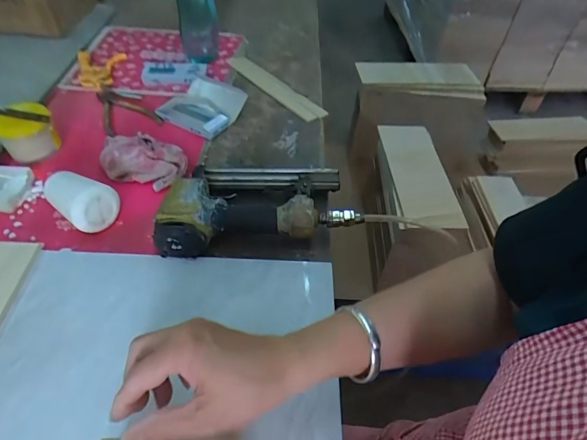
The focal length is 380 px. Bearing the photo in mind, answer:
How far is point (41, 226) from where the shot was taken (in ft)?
1.727

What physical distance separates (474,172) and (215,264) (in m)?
0.904

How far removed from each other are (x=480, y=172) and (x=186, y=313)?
974mm

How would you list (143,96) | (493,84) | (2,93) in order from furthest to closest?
(493,84)
(143,96)
(2,93)

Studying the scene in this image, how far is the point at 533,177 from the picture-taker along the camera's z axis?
3.285 ft

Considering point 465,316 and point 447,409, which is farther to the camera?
point 447,409

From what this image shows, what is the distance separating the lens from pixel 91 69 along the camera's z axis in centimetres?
75.9

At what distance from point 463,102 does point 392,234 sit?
45.0cm

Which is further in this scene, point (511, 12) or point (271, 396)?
point (511, 12)

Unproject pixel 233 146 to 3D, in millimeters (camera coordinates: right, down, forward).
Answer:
(-104, -126, 654)

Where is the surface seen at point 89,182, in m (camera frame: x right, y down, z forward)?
(-0.274, -0.051, 0.514)

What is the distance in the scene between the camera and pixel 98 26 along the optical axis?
34.86 inches

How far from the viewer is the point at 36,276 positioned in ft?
1.444

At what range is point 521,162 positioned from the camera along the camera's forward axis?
0.987m

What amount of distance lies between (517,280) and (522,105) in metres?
2.099

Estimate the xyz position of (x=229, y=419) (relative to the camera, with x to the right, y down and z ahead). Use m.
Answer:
(-0.043, 0.134, 0.257)

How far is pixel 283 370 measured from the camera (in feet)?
0.897

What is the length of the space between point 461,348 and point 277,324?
0.654 feet

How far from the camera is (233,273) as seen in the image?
18.25 inches

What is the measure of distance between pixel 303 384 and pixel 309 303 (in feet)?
0.554

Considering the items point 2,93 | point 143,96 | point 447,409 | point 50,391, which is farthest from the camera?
point 143,96

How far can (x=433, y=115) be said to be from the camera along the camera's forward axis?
878 millimetres

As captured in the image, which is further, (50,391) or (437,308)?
(50,391)
